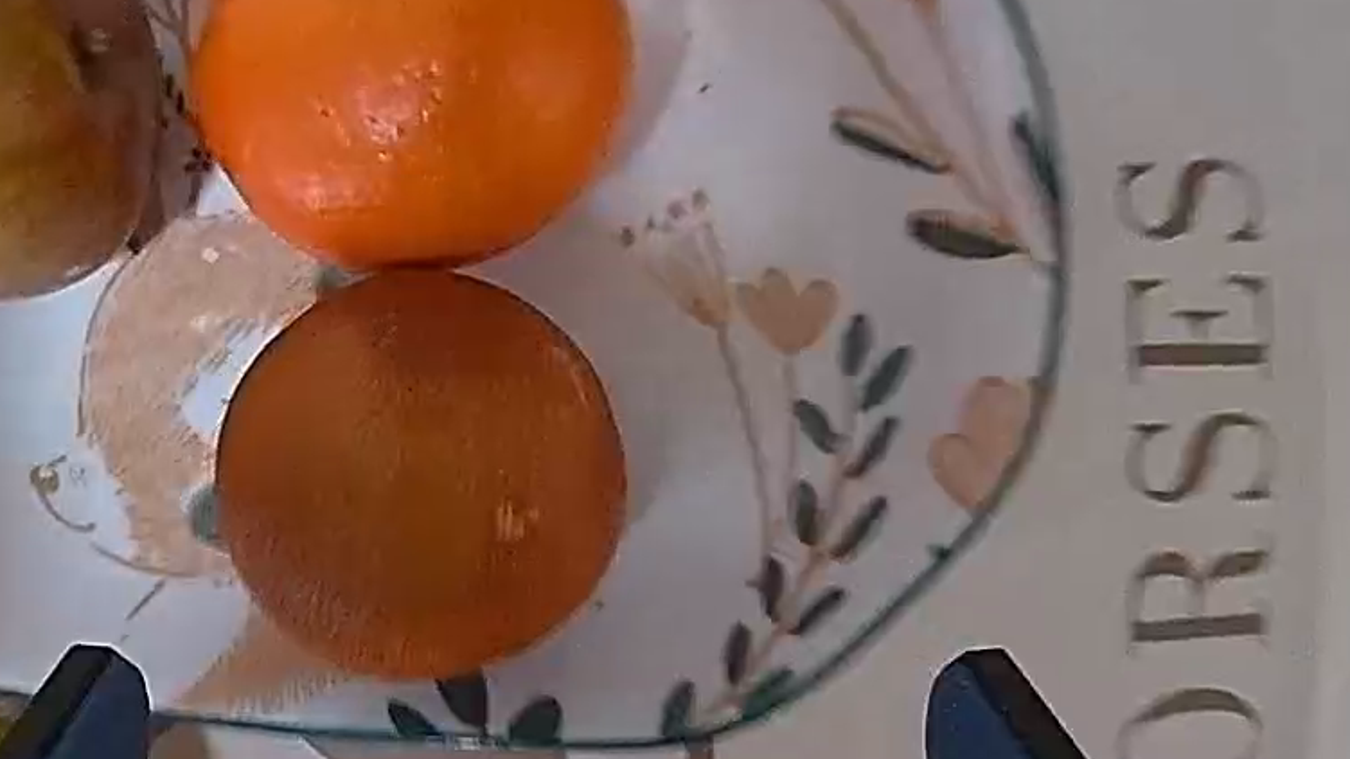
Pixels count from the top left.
Considering only width, is the dark orange at (416, 473) too wide to pass between fingers opened to 1 inch?
(A) Yes
(B) No
A

Right or left? Which way must the dark orange at (416, 473) be moved for it to appear horizontally centred in the photo?
(A) right
(B) left
A

